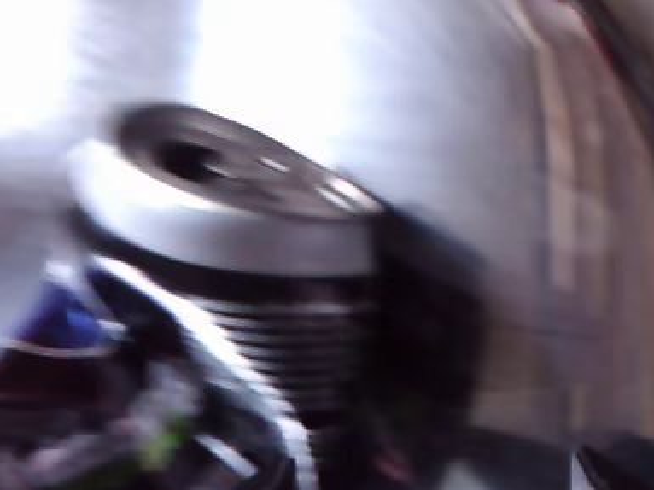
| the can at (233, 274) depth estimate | 132 mm |
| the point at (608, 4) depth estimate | 166 mm |
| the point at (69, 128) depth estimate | 239 mm |
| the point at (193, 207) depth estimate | 133 mm |
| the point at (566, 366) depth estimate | 144 mm |
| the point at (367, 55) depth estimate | 181 mm |
